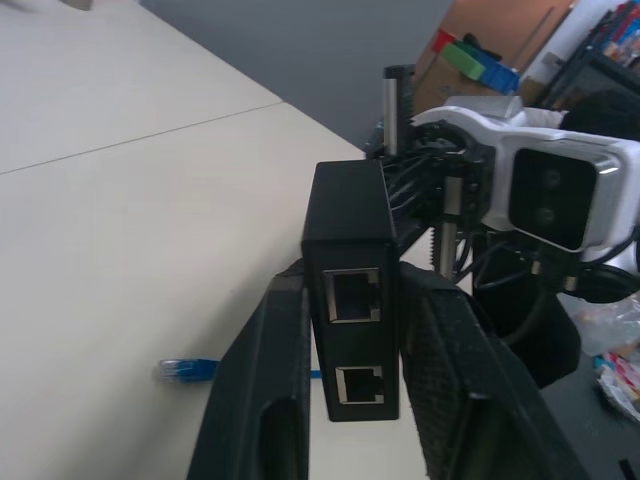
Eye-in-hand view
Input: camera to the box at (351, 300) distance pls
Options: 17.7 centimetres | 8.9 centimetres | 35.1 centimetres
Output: 8.9 centimetres
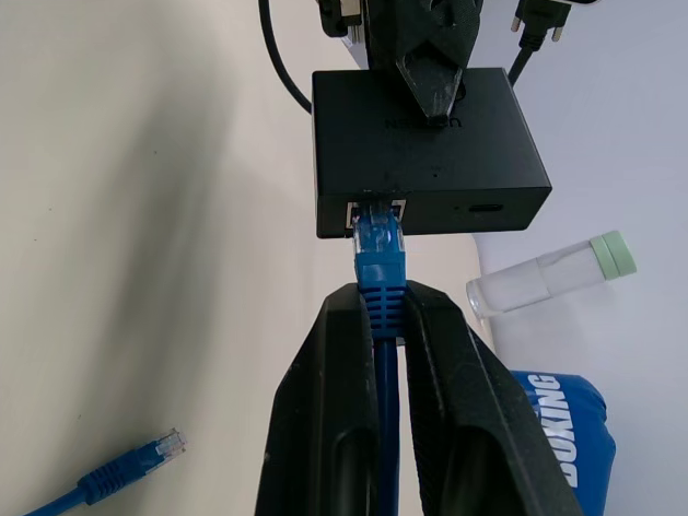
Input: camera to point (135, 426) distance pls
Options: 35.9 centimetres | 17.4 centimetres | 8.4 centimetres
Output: 17.4 centimetres
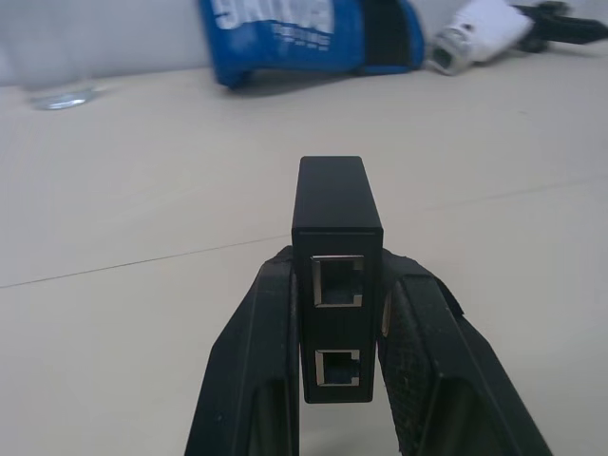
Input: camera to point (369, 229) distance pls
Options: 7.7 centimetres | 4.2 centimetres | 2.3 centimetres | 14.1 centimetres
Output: 7.7 centimetres
